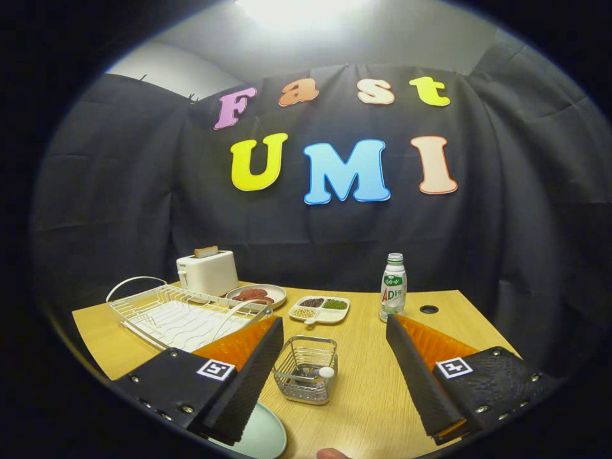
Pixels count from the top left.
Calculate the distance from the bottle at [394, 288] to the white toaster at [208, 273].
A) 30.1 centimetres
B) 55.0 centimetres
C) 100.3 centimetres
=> B
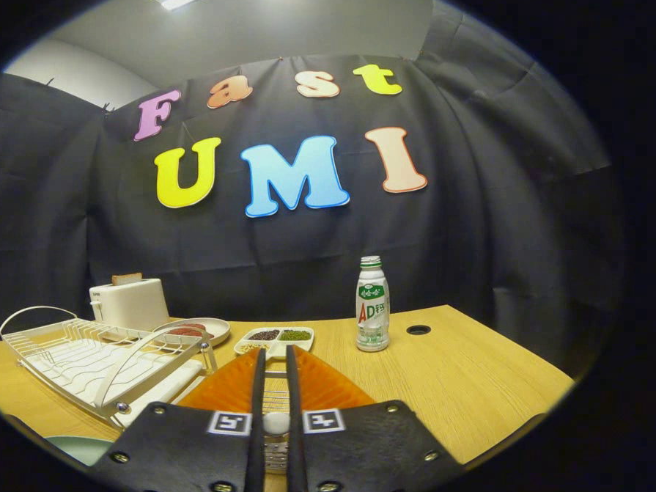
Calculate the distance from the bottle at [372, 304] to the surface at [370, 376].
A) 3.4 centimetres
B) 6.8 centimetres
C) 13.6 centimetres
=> C
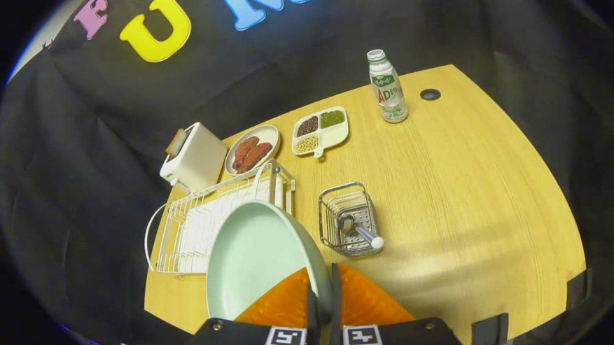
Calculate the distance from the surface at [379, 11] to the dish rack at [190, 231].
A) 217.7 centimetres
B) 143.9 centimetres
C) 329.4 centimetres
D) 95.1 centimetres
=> D
